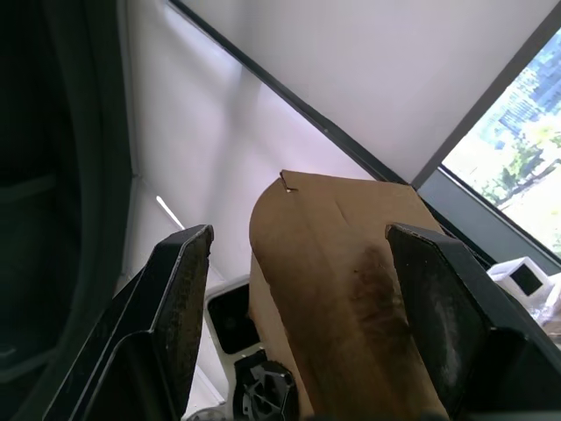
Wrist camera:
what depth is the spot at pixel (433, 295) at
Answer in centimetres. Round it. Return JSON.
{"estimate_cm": 8}
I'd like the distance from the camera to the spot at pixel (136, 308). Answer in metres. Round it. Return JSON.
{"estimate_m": 0.06}
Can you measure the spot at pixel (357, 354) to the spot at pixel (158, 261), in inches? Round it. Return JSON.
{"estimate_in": 2}
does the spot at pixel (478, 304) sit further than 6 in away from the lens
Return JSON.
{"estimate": false}
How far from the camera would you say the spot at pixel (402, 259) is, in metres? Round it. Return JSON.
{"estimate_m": 0.09}
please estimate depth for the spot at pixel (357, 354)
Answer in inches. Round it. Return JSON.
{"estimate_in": 3}
